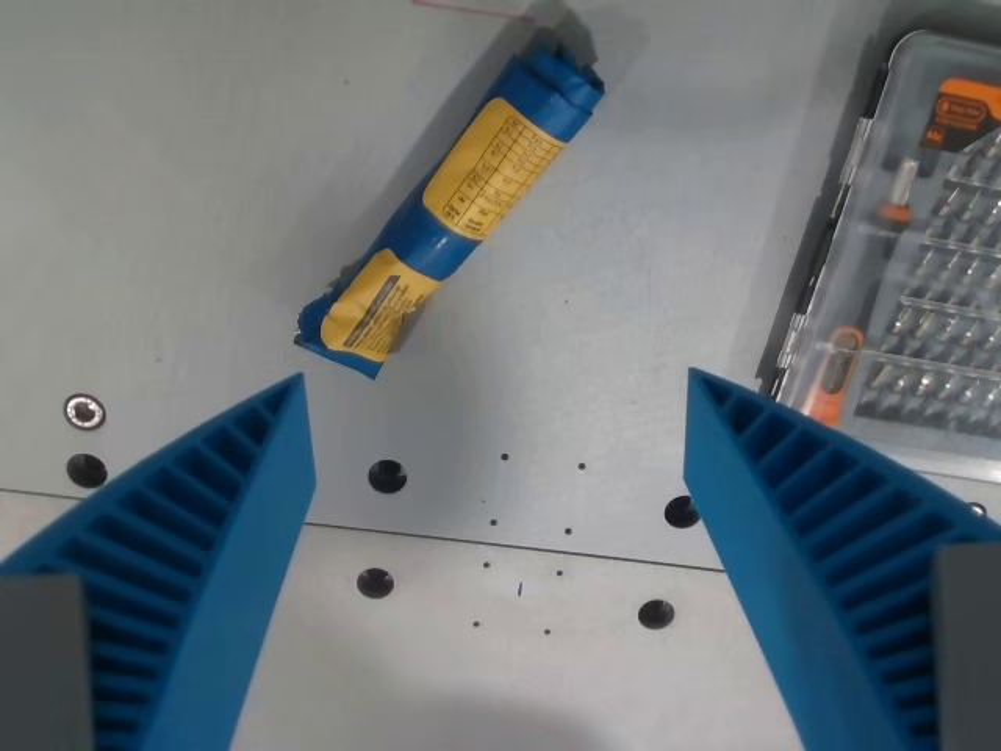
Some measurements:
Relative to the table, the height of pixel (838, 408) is 1.7 cm.
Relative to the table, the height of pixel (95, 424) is 0.0 cm.
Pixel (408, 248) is 3.2 cm above the table.
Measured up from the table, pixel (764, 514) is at 28.0 cm.
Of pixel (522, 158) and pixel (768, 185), pixel (768, 185) is lower.
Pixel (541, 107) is 3.4 cm above the table.
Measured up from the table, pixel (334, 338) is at 3.0 cm.
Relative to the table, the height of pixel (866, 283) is 1.6 cm.
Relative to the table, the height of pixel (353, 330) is 3.1 cm.
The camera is 37.9 cm above the table.
